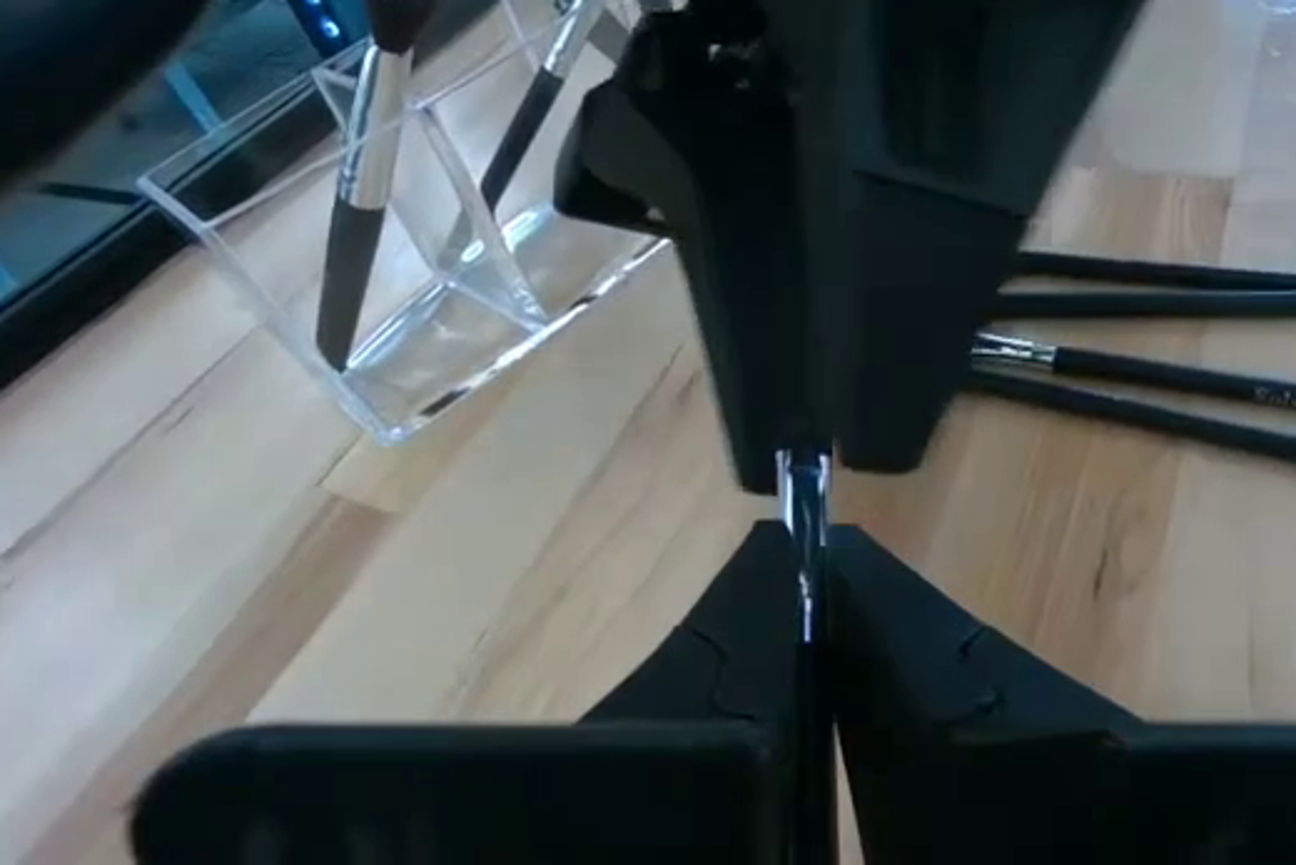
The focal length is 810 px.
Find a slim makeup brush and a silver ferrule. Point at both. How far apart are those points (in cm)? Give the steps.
Slim makeup brush: at (352, 225), depth ≈ 20.8 cm
Silver ferrule: at (387, 68), depth ≈ 18.3 cm
Difference in the image plane ≈ 3.6 cm
Depth difference = 20.8 − 18.3 = 2.5 cm
Distance = √(difference in the image plane² + depth difference²) = √(3.6² + 2.5²) = 4.4 cm
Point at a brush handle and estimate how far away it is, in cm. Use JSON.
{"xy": [1077, 402], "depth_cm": 18.4}
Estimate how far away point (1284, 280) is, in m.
0.193
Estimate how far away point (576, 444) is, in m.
0.217
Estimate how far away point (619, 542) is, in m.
0.192
